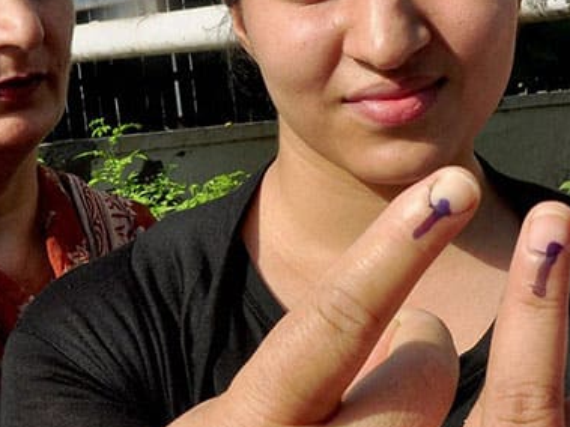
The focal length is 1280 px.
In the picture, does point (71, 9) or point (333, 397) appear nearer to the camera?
point (333, 397)

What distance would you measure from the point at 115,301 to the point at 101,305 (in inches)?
0.6

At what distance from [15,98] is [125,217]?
38 centimetres

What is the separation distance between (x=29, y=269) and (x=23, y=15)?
382mm

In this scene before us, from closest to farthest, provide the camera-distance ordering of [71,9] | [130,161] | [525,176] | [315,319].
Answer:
[315,319], [71,9], [130,161], [525,176]

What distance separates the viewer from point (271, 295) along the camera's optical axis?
4.48ft

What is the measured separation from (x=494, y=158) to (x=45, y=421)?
19.6 feet

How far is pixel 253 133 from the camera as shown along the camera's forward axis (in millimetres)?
6037

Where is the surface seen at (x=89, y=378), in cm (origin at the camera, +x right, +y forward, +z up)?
(-19, 125, -16)

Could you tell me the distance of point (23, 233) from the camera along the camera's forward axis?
1.98 m

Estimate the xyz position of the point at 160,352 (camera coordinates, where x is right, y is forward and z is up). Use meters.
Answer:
(-0.12, 1.29, -0.14)

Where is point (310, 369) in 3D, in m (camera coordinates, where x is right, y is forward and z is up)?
(0.02, 0.80, -0.10)

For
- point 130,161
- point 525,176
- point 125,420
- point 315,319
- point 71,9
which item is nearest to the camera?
point 315,319

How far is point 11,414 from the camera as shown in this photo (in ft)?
4.13

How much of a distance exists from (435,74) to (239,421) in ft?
1.81

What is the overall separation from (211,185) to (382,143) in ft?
11.1

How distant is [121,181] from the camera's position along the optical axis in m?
4.97

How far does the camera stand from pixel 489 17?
1.30 metres

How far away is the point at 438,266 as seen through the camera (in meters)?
1.42

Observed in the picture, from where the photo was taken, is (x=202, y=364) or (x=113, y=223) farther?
(x=113, y=223)

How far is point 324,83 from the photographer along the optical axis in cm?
130

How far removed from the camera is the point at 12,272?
6.26 ft

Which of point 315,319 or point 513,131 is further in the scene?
point 513,131
